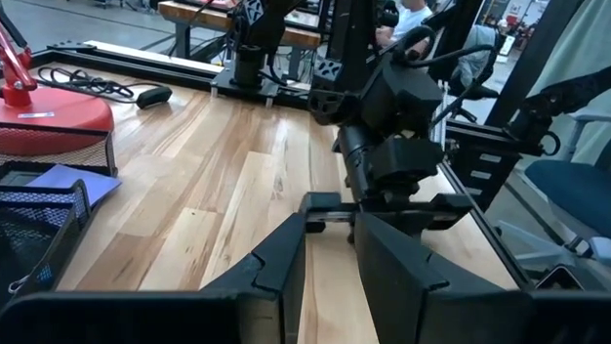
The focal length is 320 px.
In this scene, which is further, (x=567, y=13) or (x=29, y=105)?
(x=567, y=13)

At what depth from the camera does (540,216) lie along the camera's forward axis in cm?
214.5

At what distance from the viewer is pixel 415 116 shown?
312 millimetres

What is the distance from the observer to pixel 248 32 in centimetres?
54.1

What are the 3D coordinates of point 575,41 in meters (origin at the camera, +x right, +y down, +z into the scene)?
(1.891, -0.913, 2.197)

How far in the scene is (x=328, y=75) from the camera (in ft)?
1.124

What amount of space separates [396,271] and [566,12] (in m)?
3.094

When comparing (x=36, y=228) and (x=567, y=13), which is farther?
(x=567, y=13)

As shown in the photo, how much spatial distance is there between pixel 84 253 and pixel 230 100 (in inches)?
15.82

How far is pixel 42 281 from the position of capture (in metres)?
0.213

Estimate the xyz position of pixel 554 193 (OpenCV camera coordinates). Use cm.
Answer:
(106.9, 9.0, 134.0)

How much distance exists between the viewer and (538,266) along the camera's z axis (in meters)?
1.514

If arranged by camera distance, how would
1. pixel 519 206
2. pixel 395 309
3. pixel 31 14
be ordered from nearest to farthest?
pixel 395 309 → pixel 519 206 → pixel 31 14

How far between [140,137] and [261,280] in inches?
17.14

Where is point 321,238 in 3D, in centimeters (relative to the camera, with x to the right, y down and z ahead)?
(1.7, 7.0, 33.2)

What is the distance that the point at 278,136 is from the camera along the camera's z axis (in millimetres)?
514

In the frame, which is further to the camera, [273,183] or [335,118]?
[273,183]

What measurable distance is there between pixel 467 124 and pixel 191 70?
0.606 m

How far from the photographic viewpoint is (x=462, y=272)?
0.215 feet

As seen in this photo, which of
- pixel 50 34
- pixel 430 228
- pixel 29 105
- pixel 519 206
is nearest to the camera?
pixel 430 228

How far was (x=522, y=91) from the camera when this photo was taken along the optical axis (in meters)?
2.502

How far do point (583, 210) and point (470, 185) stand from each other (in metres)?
0.912

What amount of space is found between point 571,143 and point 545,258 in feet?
1.862
